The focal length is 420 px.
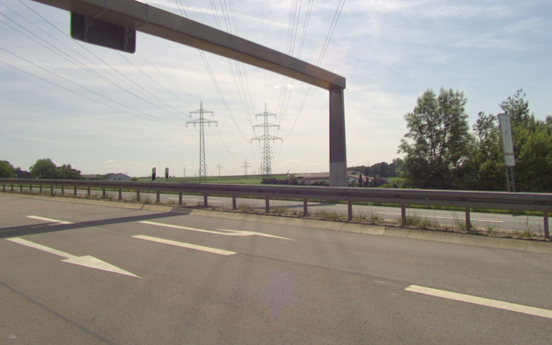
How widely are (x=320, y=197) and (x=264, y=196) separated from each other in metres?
1.83

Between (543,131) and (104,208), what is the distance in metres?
34.5

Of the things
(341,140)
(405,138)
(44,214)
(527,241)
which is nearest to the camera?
(527,241)

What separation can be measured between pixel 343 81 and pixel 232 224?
45.6ft

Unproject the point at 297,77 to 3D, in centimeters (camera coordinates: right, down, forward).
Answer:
(106, -450, 2035)

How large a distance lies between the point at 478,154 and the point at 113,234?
32381mm

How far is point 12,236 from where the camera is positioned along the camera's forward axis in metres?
8.98

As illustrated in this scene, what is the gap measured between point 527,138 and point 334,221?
28998 millimetres

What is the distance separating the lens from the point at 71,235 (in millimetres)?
9133

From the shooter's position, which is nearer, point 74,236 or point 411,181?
point 74,236

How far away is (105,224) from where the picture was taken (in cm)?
1097

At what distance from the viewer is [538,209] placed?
24.8ft

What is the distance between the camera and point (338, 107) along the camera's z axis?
22564 millimetres

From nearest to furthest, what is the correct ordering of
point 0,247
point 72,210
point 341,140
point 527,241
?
point 527,241, point 0,247, point 72,210, point 341,140

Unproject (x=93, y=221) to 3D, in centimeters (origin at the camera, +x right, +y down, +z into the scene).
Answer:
(-509, 132, 1141)

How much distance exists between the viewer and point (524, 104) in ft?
129

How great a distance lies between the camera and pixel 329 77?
21.3m

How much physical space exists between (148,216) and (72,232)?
334cm

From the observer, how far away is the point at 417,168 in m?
37.8

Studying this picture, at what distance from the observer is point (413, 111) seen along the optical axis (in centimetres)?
3852

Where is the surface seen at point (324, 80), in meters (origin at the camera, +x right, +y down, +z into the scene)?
(2.39, -4.46, 20.86)

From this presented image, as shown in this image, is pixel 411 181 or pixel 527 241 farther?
pixel 411 181

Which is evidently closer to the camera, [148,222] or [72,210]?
[148,222]
